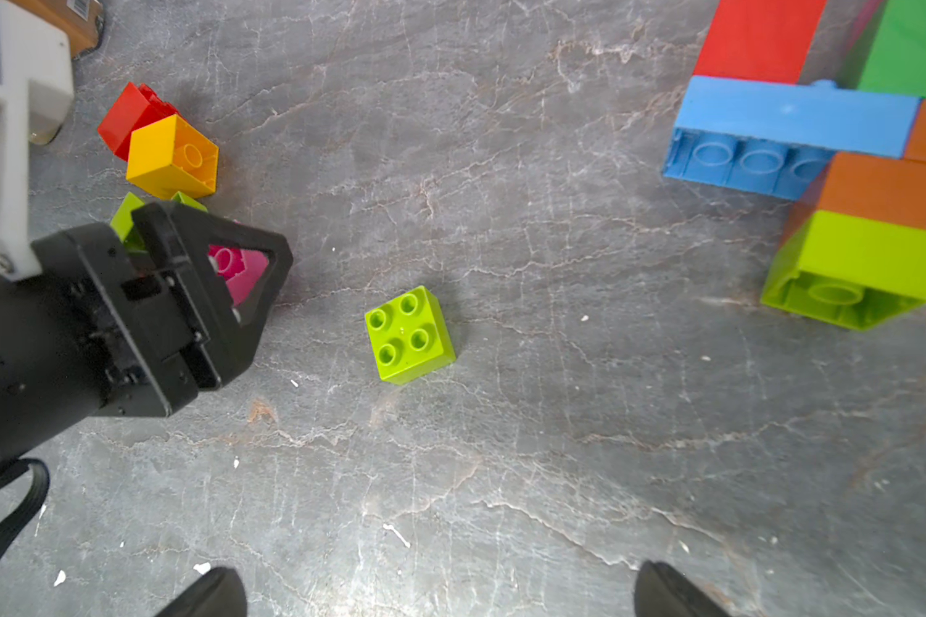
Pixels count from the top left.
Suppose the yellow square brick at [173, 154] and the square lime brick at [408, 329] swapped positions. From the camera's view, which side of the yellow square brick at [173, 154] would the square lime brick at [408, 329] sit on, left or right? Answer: Left
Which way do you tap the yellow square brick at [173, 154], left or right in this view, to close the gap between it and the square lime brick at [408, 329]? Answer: Right
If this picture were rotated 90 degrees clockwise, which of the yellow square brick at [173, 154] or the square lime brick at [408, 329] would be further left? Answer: The square lime brick
